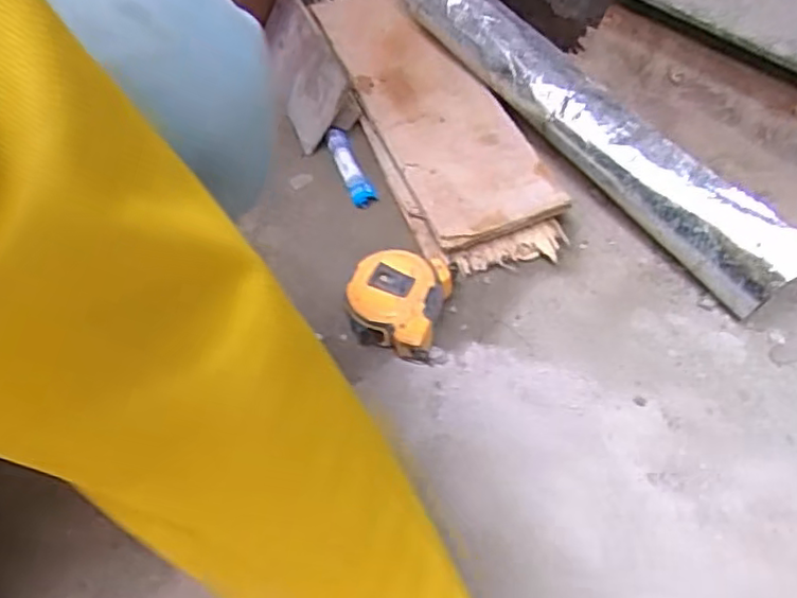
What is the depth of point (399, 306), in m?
0.519
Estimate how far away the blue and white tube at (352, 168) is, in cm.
65.2
